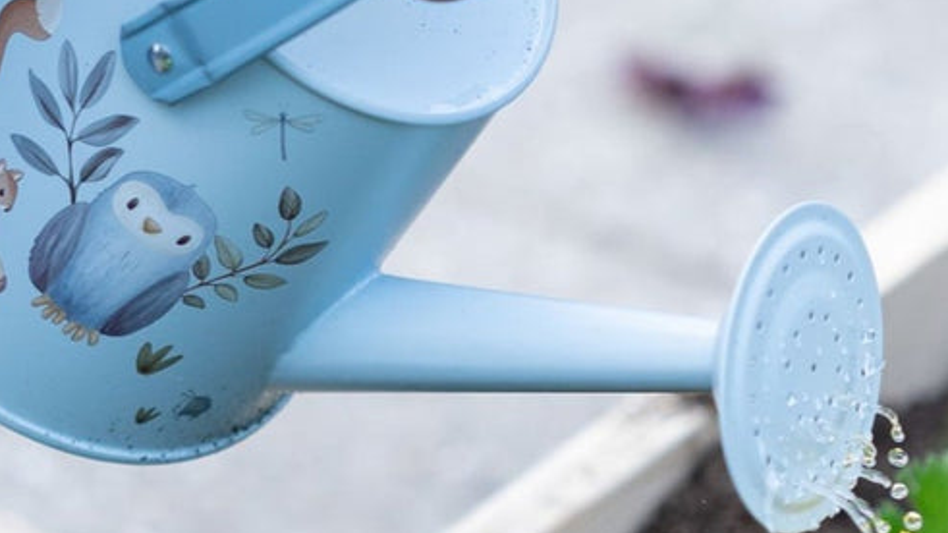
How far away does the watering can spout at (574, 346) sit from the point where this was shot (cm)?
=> approx. 79.0cm
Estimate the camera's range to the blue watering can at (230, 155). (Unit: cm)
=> approx. 77.8cm
